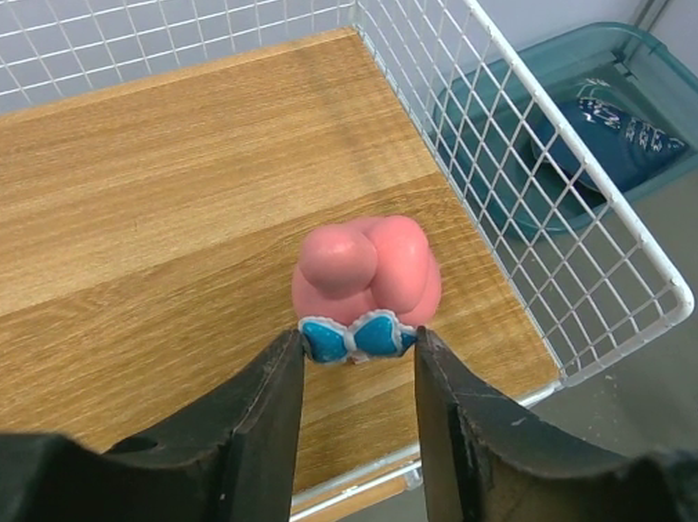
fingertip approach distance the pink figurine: 0.9 centimetres
